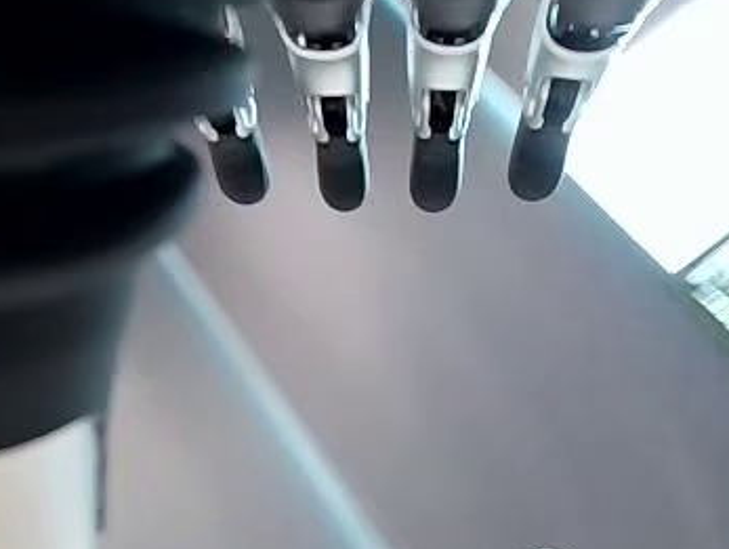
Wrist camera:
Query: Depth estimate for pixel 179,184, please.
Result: It's about 3.3 in away.
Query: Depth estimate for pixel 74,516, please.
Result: It's about 5.1 in away.
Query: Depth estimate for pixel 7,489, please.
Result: It's about 4.6 in away.
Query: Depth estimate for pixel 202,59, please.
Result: It's about 2.8 in away.
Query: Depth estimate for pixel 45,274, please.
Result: It's about 2.9 in away.
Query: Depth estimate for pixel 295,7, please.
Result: It's about 4.6 in away.
